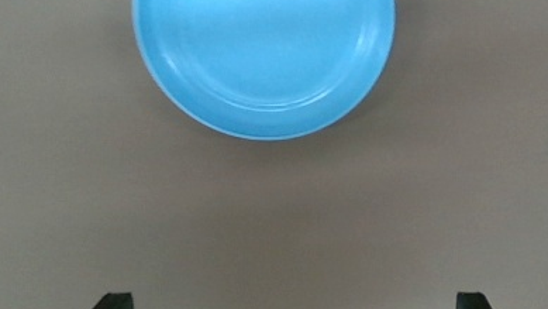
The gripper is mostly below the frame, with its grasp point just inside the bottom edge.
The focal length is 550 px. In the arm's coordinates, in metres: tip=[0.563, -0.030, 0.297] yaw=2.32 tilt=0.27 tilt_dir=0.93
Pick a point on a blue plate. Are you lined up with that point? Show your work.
Blue plate: pixel (265, 13)
Going straight down, the gripper lands at: (298, 47)
Gap right in the image: about -0.024 m
Gap up in the image: about 0.030 m
Image right, in the arm's axes = (cos(yaw), sin(yaw)) = (cos(2.32), sin(2.32)) = (-0.681, 0.732)
Image up, in the arm's axes = (-sin(yaw), cos(yaw)) = (-0.732, -0.681)
Move = gap right * image right + gap up * image up = -0.024 * (-0.681, 0.732) + 0.030 * (-0.732, -0.681) = (-0.006, -0.038) m
New position = tip + move = (0.563, -0.030) + (-0.006, -0.038) = (0.557, -0.068) m
Length of the move = sqrt((-0.006)^2 + (-0.038)^2) = 0.038 m
Lined up (within 0.02 m)? 0.038 >= 0.02, so no
